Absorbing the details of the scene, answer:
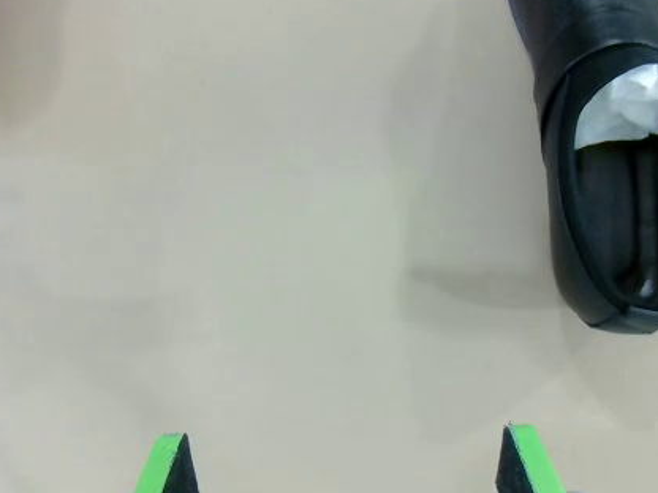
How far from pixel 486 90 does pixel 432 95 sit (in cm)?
3.1

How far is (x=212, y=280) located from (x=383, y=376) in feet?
0.41

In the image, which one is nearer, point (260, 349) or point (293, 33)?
point (293, 33)

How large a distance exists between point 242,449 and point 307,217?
6.56 inches

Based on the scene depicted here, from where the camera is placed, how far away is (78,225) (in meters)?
0.38

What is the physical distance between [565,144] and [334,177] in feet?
0.48

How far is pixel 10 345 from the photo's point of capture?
412 mm

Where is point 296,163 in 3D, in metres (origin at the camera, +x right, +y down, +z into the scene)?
(-0.019, -0.049, 0.338)

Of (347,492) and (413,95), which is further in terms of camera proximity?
(347,492)

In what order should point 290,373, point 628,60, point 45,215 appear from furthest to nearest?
point 45,215 > point 290,373 > point 628,60

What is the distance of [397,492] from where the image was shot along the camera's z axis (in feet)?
1.16

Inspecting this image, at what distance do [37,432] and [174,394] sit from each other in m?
0.15

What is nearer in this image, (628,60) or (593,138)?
(628,60)

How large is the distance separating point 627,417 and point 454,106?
0.713 ft

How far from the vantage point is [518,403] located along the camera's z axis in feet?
1.07

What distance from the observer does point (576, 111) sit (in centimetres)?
21.5

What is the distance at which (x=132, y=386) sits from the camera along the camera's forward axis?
0.39 metres

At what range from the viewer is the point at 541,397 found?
1.062 ft

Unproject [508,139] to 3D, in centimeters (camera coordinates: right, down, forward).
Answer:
(10.0, -6.1, 30.8)

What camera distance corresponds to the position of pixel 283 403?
362mm

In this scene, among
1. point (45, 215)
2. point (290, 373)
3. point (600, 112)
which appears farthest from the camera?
point (45, 215)

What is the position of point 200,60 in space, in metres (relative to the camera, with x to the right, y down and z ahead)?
(-0.081, -0.117, 0.342)

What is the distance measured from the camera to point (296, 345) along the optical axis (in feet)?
1.16
